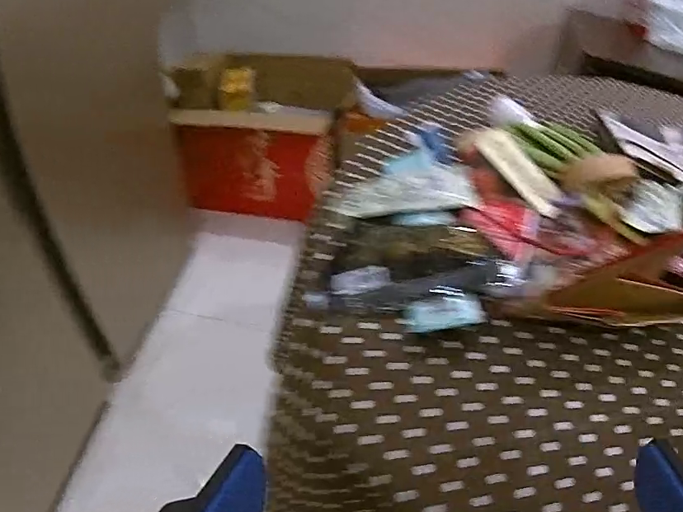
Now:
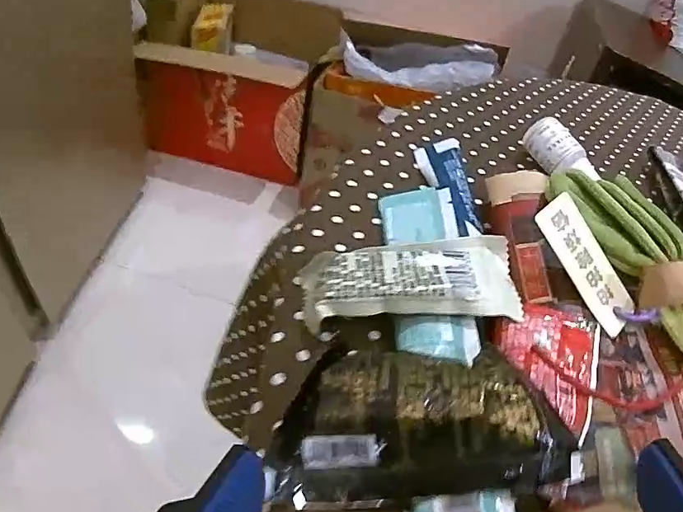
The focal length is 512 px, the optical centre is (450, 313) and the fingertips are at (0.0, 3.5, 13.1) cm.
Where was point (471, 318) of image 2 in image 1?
[446, 210]
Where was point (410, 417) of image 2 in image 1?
[400, 251]
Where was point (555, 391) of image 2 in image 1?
[499, 238]
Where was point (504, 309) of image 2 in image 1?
[466, 202]
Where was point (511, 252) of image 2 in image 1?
[473, 176]
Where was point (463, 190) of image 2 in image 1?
[441, 149]
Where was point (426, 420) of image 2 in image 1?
[413, 253]
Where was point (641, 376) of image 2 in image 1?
[572, 238]
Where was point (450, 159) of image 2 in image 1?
[434, 134]
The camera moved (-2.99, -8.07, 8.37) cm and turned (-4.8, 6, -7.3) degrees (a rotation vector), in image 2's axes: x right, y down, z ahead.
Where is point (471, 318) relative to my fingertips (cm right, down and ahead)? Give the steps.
In image 1: (446, 210)
Lens distortion: small
Corrected for the turn = (446, 210) rotated by (4.8, -6, 7.3) degrees = (408, 161)
Shift in y = 161 - 318 = -157 px
Pixels from centre = 161 - 313 = -152 px
Depth = (focal length * move down - pixels from centre * move ahead) / shift = (512 * (-8.07) - (-152) * 8.37) / (-157) = (-4131.84 - (-1272.24)) / (-157) = -2859.6 / (-157) = 18.2 cm
Right of the camera = (x - centre x) * depth / focal length = (471 - 450) * 18.2 / 512 = 0.7 cm
Down from the camera = (y - centre y) * depth / focal length = (318 - 313) * 18.2 / 512 = 0.2 cm
Offset = (right, down, depth) - fingertips = (0.7, 0.2, 18.2) - (0.0, 3.5, 13.1) = (0.7, -3.3, 5.1) cm
Between the fingers? no
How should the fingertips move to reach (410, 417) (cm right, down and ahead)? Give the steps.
In image 1: (400, 251)
Lens distortion: small
Corrected for the turn = (400, 251) rotated by (4.8, -6, 7.3) degrees = (355, 196)
Shift in y = 196 - 417 = -221 px
Pixels from centre = 196 - 313 = -117 px
Depth = (focal length * move down - pixels from centre * move ahead) / shift = (512 * (-8.07) - (-117) * 8.37) / (-221) = (-4131.84 - (-979.29)) / (-221) = -3152.55 / (-221) = 14.3 cm
Right of the camera = (x - centre x) * depth / focal length = (410 - 450) * 14.3 / 512 = -1.1 cm
Down from the camera = (y - centre y) * depth / focal length = (417 - 313) * 14.3 / 512 = 2.9 cm
Offset = (right, down, depth) - fingertips = (-1.1, 2.9, 14.3) - (0.0, 3.5, 13.1) = (-1.1, -0.6, 1.2) cm
Between the fingers? maybe
